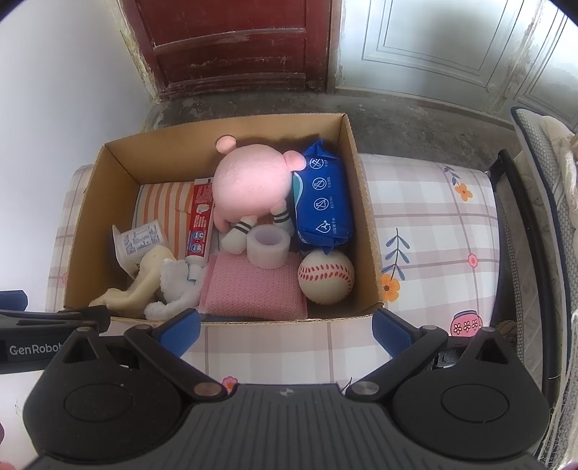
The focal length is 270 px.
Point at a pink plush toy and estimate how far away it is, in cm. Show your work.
Pixel: (251, 183)
Endpoints: (244, 250), (262, 144)
Size in the image = √((262 − 244)² + (250 − 144)²) = 108 px
Actual size ≈ 11.9 cm
Depth = focal length × actual size / size in the image = 270 × 11.9 / 108 = 29.8 cm
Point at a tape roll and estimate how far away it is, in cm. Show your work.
Pixel: (267, 242)
Endpoints: (264, 268), (270, 224)
Size in the image = √((270 − 264)² + (268 − 224)²) = 44 px
Actual size ≈ 4.9 cm
Depth = focal length × actual size / size in the image = 270 × 4.9 / 44 = 30.1 cm
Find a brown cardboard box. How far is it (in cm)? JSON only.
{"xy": [183, 152], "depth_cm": 31.2}
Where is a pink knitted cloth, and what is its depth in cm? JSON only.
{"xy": [237, 287], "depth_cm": 26.9}
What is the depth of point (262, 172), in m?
0.275
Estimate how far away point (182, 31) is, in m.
0.743
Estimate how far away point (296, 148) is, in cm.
32.0
